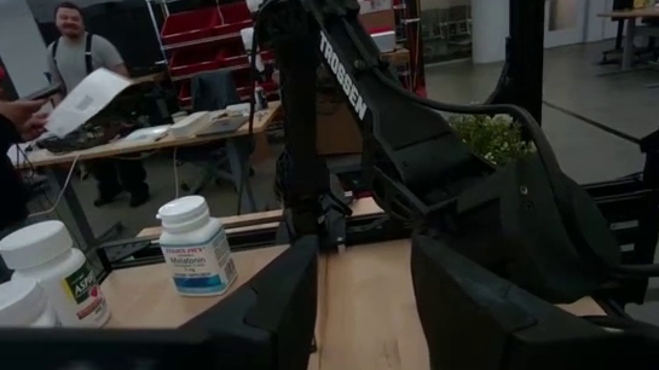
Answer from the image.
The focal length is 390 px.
point-to-point distance the surface at [477, 327]–the surface at [426, 159]: 8.8 in
point-to-point distance the surface at [311, 133]–the surface at [368, 139]: 9.6 in
point-to-point distance the surface at [601, 27]–the surface at [356, 90]: 265.8 in
the surface at [356, 90] vs the surface at [477, 327] closest: the surface at [477, 327]
the surface at [368, 139] z distance from camera: 12.3 in
the surface at [311, 133] depth value: 21.5 in
the surface at [601, 27] distance from lens: 214.4 in
the surface at [426, 159] camera distance: 11.2 in
